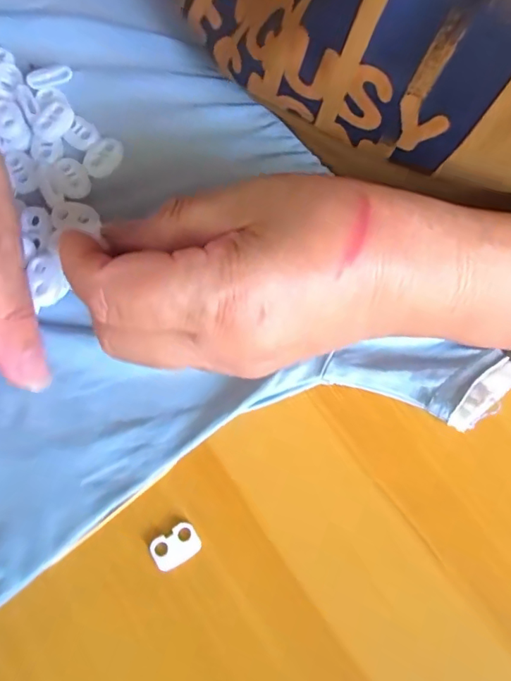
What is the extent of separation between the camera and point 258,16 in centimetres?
20.9

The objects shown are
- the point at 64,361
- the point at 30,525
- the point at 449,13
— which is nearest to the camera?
the point at 449,13

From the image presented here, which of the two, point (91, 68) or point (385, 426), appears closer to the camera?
point (385, 426)

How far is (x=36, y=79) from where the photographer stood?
248 mm

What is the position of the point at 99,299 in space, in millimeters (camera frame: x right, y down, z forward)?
(-47, -12, 149)

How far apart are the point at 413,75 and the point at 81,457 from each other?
188 mm

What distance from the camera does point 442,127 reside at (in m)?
0.185

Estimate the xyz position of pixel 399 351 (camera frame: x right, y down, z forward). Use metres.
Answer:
(0.061, 0.005, 0.212)

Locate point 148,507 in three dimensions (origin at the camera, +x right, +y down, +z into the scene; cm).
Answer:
(-4.2, 6.6, 19.2)

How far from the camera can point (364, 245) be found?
0.152 m

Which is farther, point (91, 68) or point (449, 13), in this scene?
point (91, 68)

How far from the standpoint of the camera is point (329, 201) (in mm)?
157

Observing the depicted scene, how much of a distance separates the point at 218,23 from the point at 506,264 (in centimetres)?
16.5

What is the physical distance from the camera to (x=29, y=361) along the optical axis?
0.195 meters

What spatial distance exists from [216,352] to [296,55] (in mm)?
124

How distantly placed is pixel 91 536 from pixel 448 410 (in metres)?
0.148

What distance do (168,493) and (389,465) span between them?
0.091m

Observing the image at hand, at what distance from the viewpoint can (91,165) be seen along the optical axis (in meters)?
0.237

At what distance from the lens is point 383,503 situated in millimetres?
200

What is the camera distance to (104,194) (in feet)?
0.768

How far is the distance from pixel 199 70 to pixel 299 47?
0.088 metres

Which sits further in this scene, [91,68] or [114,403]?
[91,68]

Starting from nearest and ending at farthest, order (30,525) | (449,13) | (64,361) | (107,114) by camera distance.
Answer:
1. (449,13)
2. (30,525)
3. (64,361)
4. (107,114)
